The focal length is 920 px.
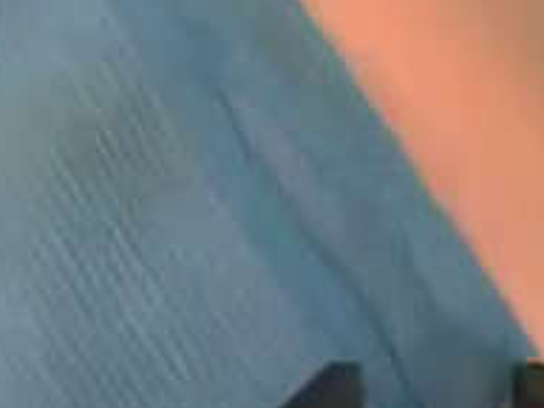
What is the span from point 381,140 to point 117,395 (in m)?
0.056

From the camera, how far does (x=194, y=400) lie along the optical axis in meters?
0.131

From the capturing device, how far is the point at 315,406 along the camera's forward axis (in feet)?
0.294

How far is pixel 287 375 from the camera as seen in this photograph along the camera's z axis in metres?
0.130

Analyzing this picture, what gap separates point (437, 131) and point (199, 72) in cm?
3.9

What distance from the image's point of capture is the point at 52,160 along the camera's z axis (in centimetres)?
14.5

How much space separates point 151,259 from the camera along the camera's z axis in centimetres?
13.7

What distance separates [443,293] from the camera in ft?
0.438

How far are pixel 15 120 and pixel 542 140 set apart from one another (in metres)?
0.083

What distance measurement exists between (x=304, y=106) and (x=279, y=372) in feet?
0.141

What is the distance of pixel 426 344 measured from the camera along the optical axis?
130mm

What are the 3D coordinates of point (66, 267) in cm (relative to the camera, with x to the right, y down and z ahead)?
(-3.0, 1.0, 13.9)

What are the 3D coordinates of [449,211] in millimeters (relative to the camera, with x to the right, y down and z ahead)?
(28, 1, 141)

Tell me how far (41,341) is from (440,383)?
0.058m

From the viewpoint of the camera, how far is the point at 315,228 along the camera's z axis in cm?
13.8

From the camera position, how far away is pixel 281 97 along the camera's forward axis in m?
0.148

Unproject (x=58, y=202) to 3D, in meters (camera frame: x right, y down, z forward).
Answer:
(-0.032, 0.000, 0.143)
